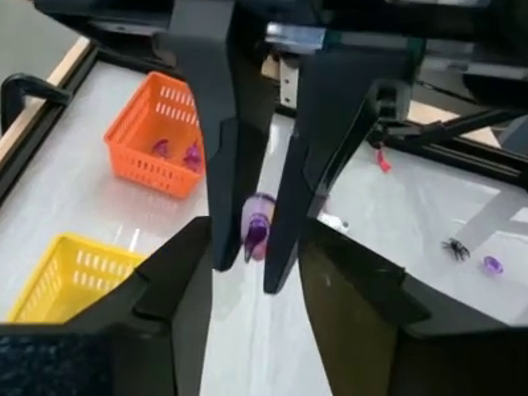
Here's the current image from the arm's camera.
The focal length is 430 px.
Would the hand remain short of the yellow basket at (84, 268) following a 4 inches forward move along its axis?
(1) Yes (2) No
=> 1
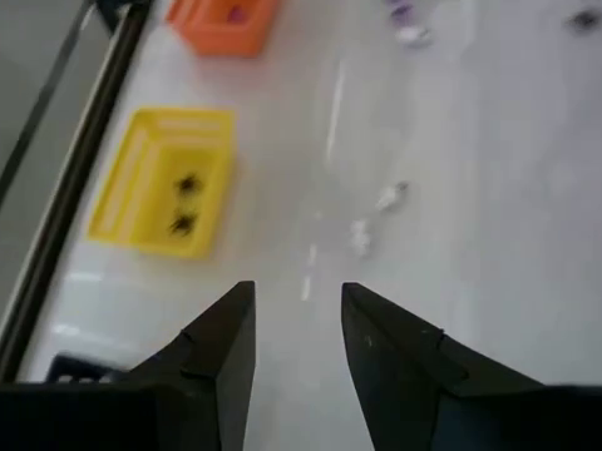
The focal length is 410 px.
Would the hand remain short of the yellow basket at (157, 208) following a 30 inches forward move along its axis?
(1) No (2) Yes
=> 1
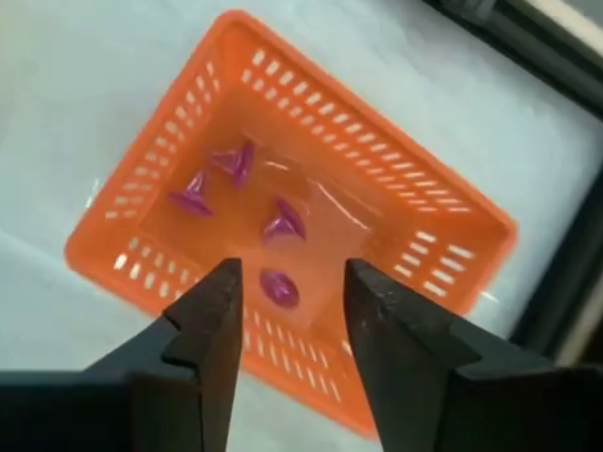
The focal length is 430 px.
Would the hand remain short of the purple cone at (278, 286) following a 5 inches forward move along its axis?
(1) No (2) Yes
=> 1
